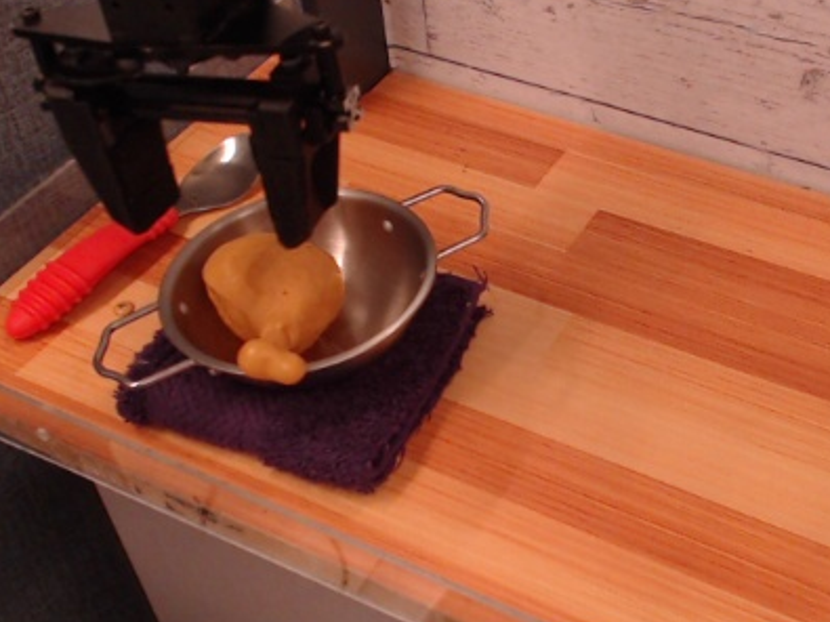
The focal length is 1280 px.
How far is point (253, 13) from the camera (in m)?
0.364
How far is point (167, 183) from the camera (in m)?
0.412
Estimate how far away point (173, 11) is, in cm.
34.4
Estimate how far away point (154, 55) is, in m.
0.351
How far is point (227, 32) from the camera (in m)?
0.356
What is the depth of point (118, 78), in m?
0.378
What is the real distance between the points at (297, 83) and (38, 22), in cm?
8.2
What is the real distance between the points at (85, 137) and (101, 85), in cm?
1.6
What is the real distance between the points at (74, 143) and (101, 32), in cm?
3.7
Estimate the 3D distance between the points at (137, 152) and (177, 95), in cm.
3.4
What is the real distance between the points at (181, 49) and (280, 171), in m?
0.042
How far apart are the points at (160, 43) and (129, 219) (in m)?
0.067
